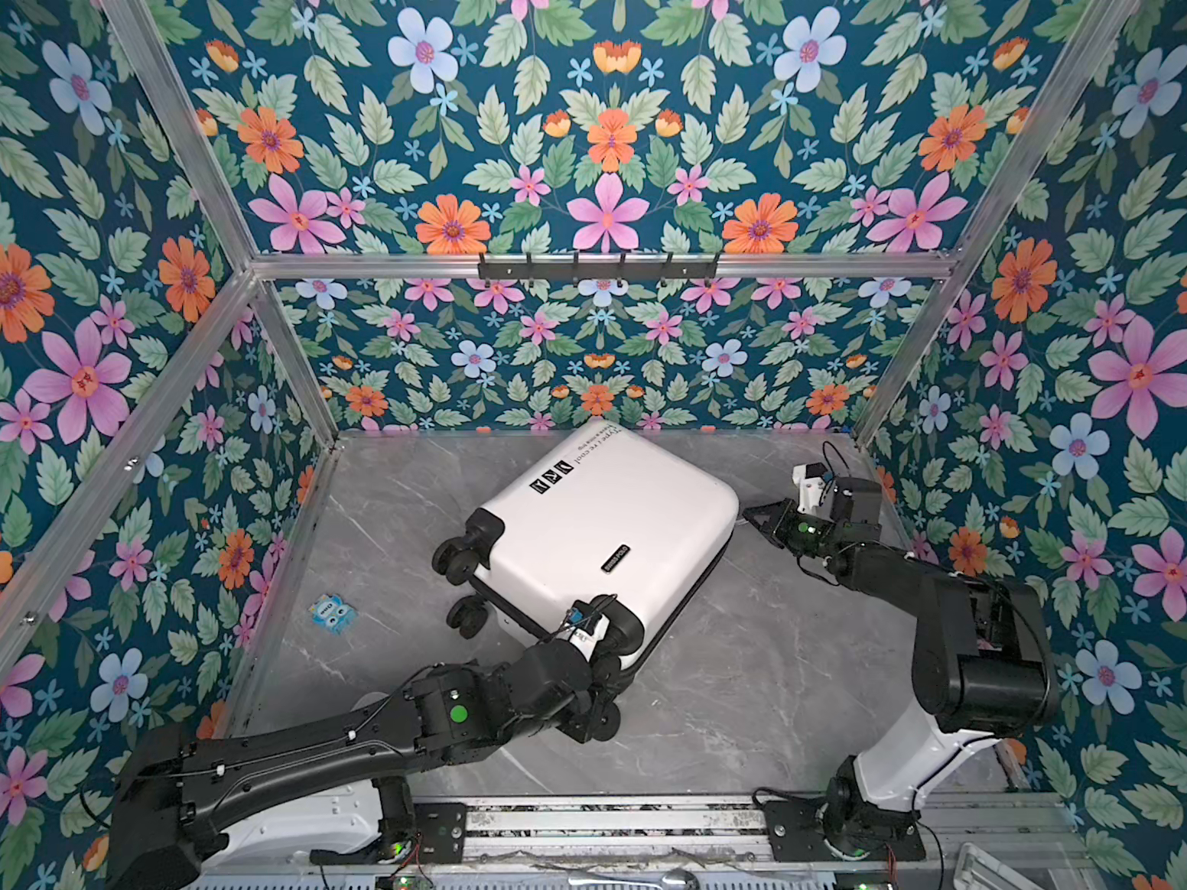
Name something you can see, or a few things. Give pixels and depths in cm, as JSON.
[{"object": "metal spoon", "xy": [682, 885], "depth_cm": 68.7}, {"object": "black hook rail", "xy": [516, 267], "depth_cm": 92.9}]
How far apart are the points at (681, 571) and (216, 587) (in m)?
0.738
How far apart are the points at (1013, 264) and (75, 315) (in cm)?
127.0
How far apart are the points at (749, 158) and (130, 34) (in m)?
0.825
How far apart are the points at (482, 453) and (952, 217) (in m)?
0.922
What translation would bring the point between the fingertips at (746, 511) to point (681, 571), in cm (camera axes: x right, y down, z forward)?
-14.6, 7.6, -17.2
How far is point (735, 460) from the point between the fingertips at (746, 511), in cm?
25.0
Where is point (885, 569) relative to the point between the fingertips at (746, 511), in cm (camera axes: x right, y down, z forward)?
6.6, 5.3, -30.6
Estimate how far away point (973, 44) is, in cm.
72.1
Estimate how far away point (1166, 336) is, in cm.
63.5
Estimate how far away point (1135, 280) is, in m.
0.672
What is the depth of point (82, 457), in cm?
65.3
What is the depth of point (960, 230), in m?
0.916
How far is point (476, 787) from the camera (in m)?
0.797
